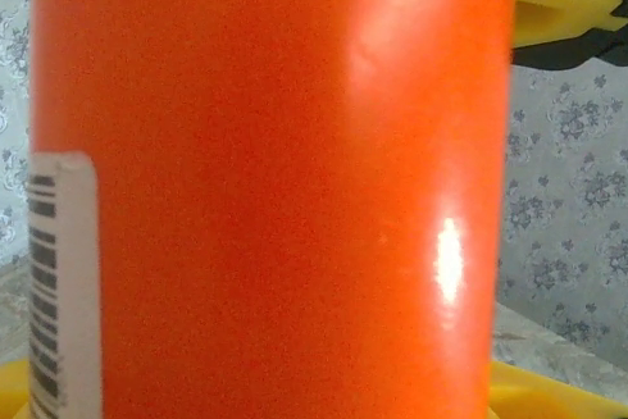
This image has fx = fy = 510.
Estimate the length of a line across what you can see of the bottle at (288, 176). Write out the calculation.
Real size ≈ 4.7 cm
Edge pixels: (30, 176), (503, 176)
Size in the image = 503 - 30 = 473 px
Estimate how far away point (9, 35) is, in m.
0.43
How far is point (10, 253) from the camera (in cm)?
53.4
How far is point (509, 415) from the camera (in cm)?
6.8
